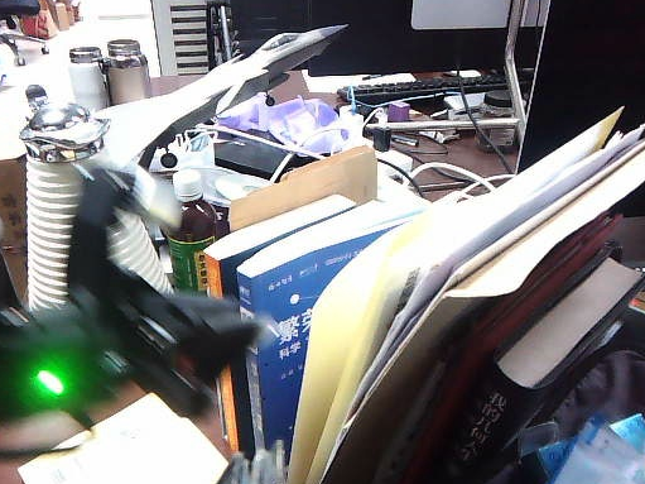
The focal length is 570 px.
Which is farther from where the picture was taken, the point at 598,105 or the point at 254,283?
the point at 598,105

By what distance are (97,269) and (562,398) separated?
0.916 feet

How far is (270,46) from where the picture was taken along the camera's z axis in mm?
718

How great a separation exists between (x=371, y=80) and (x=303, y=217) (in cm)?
106.9

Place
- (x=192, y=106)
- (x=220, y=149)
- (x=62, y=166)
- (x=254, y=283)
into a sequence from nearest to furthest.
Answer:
(x=254, y=283) → (x=62, y=166) → (x=192, y=106) → (x=220, y=149)

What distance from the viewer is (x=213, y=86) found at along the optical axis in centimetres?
71.3

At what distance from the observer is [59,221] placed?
53.7 centimetres

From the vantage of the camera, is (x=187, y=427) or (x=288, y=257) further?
(x=187, y=427)

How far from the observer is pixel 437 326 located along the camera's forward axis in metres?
0.260

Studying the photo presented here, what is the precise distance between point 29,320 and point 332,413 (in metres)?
0.162

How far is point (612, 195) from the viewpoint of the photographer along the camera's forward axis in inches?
10.00

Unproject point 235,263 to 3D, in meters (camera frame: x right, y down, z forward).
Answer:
(-0.062, 0.015, 0.407)

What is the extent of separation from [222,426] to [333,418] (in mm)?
242

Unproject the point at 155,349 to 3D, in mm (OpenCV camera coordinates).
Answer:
(-84, 54, 287)

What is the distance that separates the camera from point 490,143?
3.573 ft

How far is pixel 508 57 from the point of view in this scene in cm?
106.0

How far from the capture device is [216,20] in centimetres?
228.5

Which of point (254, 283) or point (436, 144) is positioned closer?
point (254, 283)

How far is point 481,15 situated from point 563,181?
0.846 m

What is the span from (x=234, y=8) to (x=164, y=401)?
6.773 feet

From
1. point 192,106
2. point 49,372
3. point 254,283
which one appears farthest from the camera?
point 192,106

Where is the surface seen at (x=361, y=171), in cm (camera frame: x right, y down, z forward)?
(3.4, -6.2, 50.2)

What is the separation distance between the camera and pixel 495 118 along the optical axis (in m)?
1.113
